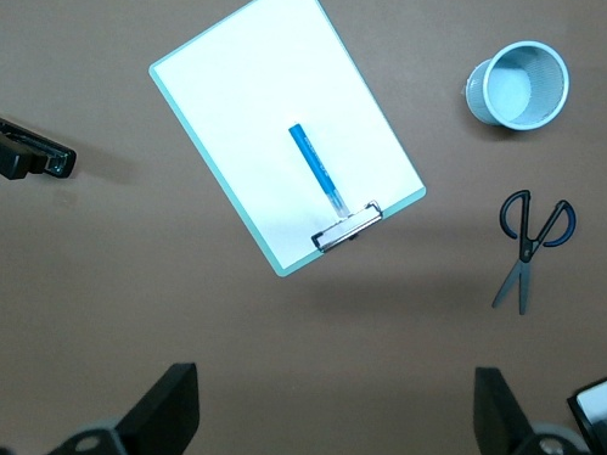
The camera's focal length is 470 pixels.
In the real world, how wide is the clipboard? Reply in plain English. Best guess: 22.1cm.
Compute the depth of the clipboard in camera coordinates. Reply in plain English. Roughly 58.4cm from the viewpoint.
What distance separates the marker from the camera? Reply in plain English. Roughly 57.8cm.
